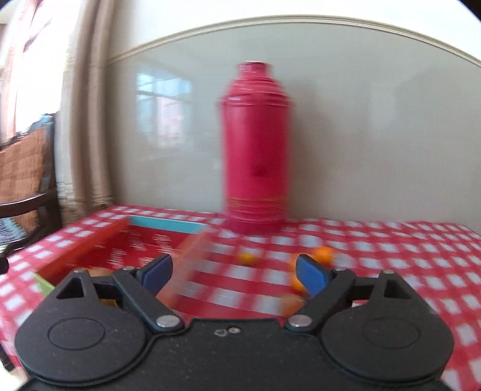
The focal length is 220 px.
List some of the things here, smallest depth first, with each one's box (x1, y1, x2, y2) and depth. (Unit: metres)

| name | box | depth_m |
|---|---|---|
| orange fruit | [280, 294, 306, 318] | 0.224 |
| orange fruit | [313, 246, 335, 266] | 0.327 |
| small yellow fruit | [237, 252, 257, 265] | 0.348 |
| red thermos flask | [221, 62, 289, 235] | 0.380 |
| red storage box | [36, 216, 209, 306] | 0.411 |
| beige curtain | [56, 0, 115, 224] | 0.636 |

